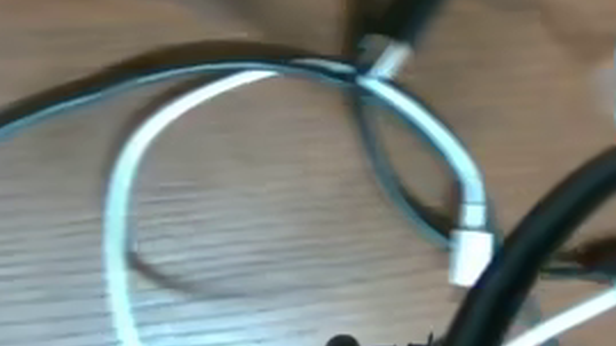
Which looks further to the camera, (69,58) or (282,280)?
(282,280)

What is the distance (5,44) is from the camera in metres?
0.20

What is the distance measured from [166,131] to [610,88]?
148mm

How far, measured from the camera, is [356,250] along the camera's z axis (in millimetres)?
233

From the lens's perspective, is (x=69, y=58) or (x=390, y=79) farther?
(x=390, y=79)

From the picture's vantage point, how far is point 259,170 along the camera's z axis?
0.22 m

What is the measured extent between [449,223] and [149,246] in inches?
3.64

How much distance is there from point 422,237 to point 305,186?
42 mm

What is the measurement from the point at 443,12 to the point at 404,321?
0.325 ft

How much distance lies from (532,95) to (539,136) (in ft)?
0.05

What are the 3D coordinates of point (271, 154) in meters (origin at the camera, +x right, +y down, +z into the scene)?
(-0.010, -0.006, 0.222)

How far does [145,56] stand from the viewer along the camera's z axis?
0.689ft

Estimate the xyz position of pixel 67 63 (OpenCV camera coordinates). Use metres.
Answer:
(-0.063, -0.030, 0.206)

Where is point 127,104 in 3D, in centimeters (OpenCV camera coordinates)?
(-4.9, -1.9, 21.1)

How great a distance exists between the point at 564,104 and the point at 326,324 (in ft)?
0.35

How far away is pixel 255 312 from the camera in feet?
0.75

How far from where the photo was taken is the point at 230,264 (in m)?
0.22

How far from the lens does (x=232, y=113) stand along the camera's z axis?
21.8cm

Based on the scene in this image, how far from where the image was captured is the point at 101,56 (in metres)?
0.21

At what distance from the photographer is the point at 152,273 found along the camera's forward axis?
219 millimetres
